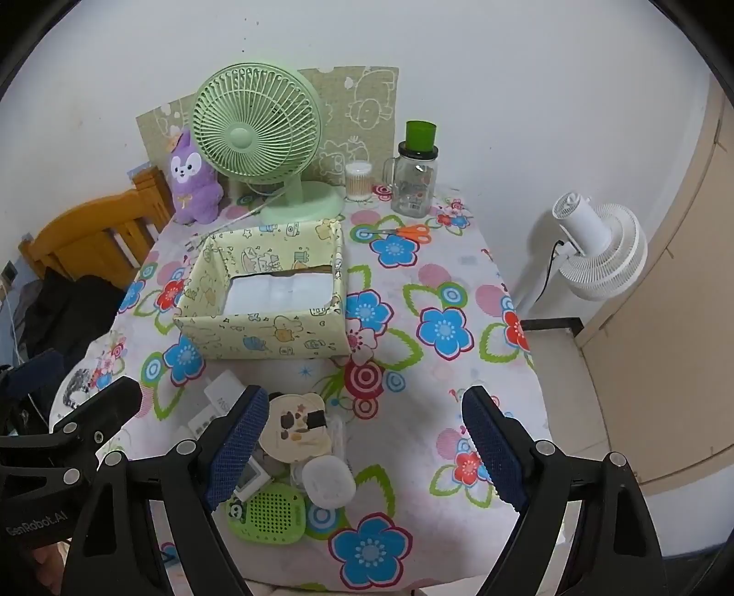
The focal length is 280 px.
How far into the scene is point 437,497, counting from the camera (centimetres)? 25.1 centimetres or so.
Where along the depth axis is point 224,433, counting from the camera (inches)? Around 3.1 inches.
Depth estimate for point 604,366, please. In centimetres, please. About 96.1 centimetres.
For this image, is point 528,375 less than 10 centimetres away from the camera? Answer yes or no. No
